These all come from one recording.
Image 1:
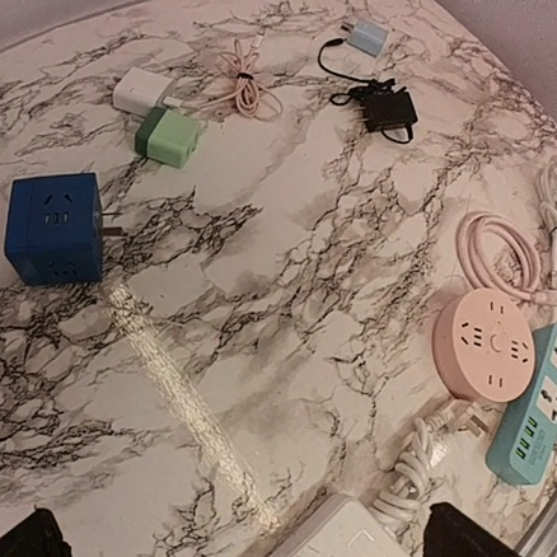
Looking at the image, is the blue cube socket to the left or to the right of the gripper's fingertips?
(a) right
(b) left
b
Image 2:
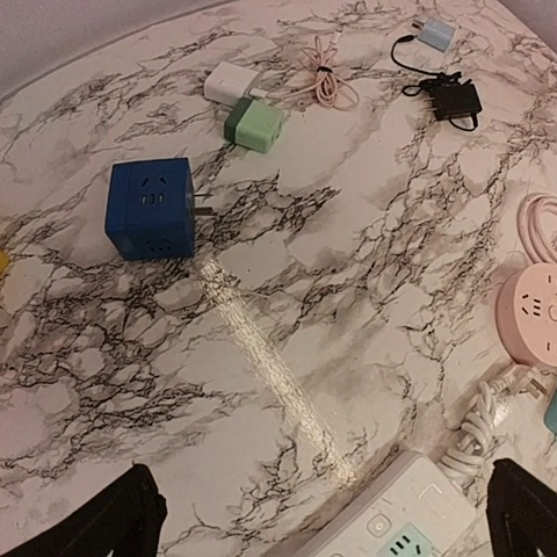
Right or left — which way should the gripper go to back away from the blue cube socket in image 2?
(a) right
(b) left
a
